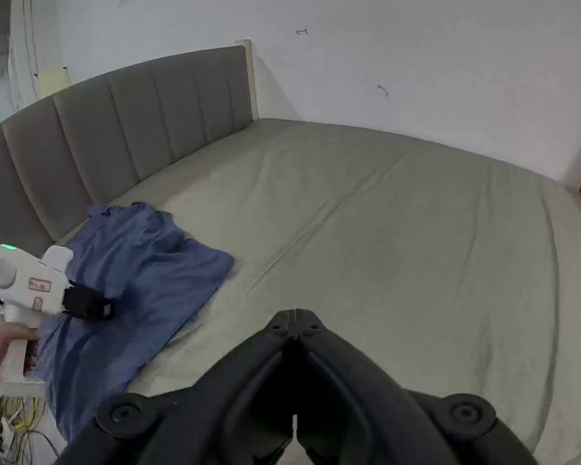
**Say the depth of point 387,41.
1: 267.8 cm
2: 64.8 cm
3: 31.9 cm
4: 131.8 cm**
2

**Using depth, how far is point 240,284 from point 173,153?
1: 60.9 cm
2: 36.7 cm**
1

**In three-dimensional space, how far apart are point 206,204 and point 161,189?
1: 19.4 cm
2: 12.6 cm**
1

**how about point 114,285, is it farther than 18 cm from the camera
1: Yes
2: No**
1

